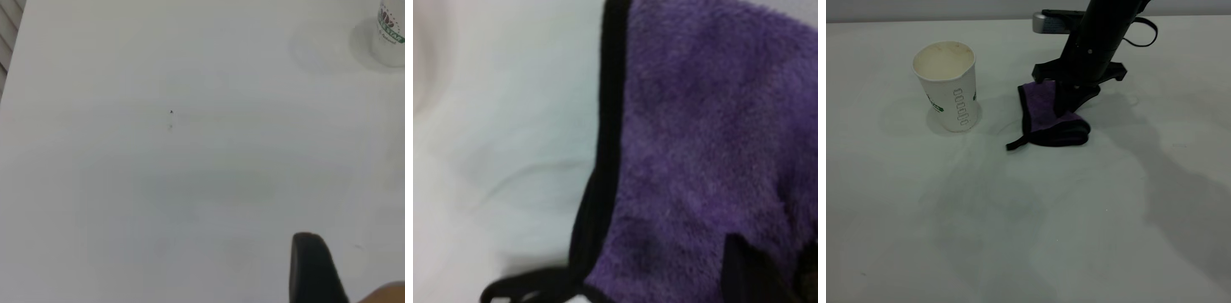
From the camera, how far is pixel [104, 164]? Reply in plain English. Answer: It's 530mm away.
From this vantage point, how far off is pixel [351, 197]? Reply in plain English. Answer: Depth: 487mm.
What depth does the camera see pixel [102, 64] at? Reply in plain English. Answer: About 598mm.
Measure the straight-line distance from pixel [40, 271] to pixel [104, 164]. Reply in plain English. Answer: Around 133mm.
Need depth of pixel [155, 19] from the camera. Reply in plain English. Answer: It's roughly 628mm from the lens.
